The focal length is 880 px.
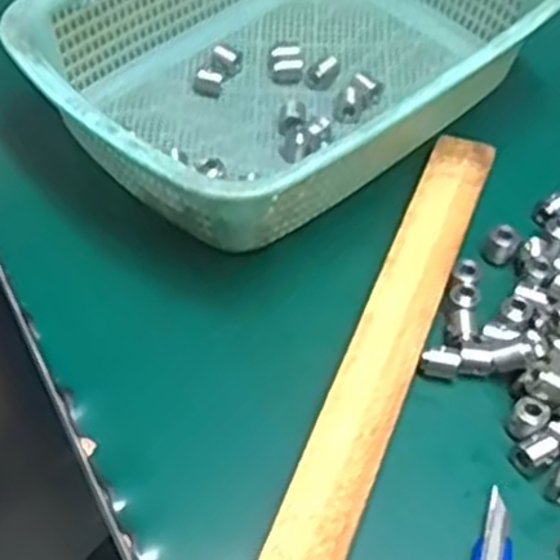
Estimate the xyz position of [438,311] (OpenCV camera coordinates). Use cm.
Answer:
(8.1, 1.8, 46.6)

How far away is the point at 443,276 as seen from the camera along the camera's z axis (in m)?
0.48

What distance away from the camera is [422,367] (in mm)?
444

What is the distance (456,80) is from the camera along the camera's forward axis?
1.603 ft

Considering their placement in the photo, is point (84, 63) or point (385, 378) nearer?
point (385, 378)

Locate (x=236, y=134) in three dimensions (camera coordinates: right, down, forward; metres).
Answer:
(-0.028, -0.089, 0.566)

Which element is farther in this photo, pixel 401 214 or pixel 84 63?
pixel 84 63

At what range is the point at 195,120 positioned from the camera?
22.48 inches

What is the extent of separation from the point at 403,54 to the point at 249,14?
0.357ft

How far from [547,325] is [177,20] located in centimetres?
32.0

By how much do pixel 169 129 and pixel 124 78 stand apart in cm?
6.2

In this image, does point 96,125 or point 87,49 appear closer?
point 96,125

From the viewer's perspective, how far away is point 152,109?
1.878ft

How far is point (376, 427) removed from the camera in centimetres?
41.0

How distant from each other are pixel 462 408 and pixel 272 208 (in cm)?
14.2

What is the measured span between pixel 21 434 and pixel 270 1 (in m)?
0.81

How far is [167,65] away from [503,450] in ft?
1.12

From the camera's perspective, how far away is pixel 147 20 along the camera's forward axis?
59.5 cm

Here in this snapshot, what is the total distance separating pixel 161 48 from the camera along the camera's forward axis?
0.60 m

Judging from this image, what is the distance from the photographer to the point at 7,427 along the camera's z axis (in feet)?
4.06

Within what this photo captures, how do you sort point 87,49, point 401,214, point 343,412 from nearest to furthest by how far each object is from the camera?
point 343,412
point 401,214
point 87,49

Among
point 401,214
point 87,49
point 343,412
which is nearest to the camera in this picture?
point 343,412

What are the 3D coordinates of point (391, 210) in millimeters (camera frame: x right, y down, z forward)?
(62, -37, 516)
